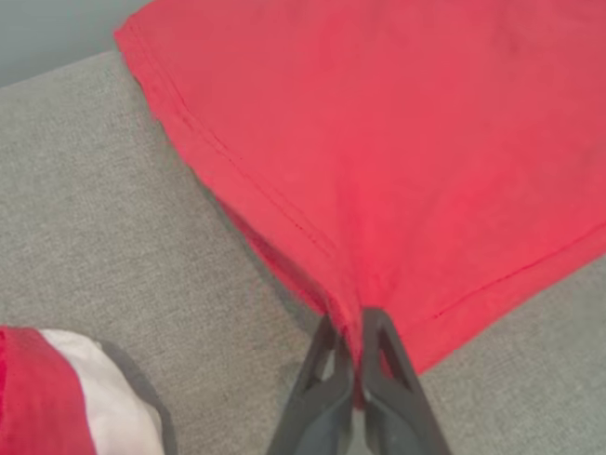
The picture puts point column 46, row 258 at a depth of 9in.
From the look of it, point column 10, row 132 is 10in from the camera.
The Euclidean distance from point column 65, row 156 to point column 569, row 368 measures 11in.
Point column 569, row 368 is at a depth of 7in.
Out of point column 97, row 187 and point column 166, row 368, the one further from the camera is point column 97, row 187.
In this image, the depth of point column 65, row 156 is roughly 10in.
Looking through the camera, point column 206, row 274 is about 9in away.
